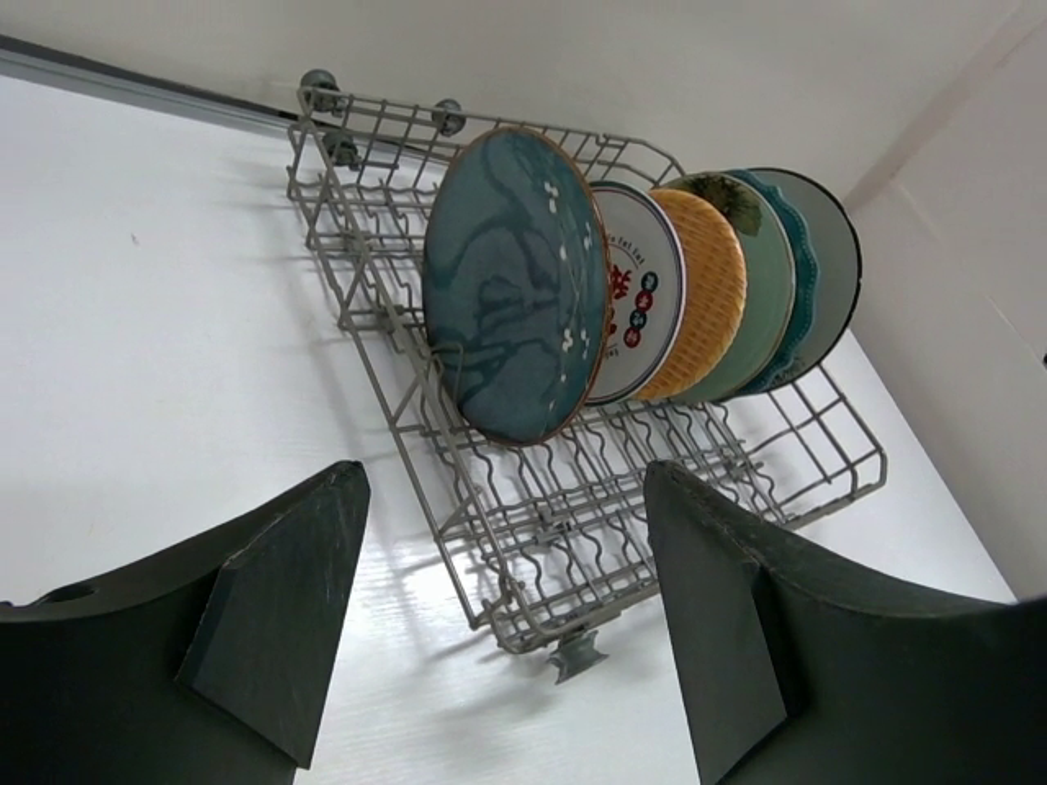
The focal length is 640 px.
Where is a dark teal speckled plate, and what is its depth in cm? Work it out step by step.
Pixel: (511, 282)
Edges: (515, 128), (515, 445)
Size in pixels = 445 - 128 = 317 px
Actual size ≈ 20.8 cm
Depth = focal length · actual size / size in pixels = 640 · 20.8 / 317 = 42.0 cm
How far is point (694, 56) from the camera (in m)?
0.681
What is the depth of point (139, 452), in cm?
37.6
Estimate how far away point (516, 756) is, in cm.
37.7
